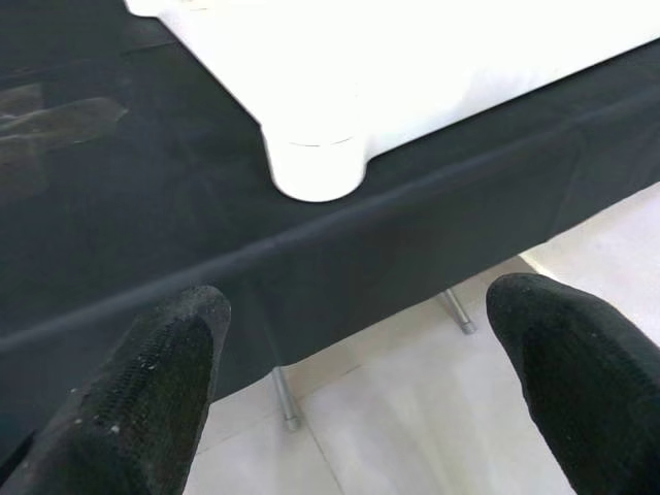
Q: For my depth test, please say which of the socket @ column 315, row 170 and the point at column 501, row 291 is the farther object.
A: the socket @ column 315, row 170
Q: For my depth test, please say which of the point at column 340, row 479 and the point at column 367, row 189 is the farther object.
A: the point at column 340, row 479
Q: For my depth test, please say which of the point at column 207, row 124 and the point at column 101, row 332 is the farther object.
A: the point at column 207, row 124
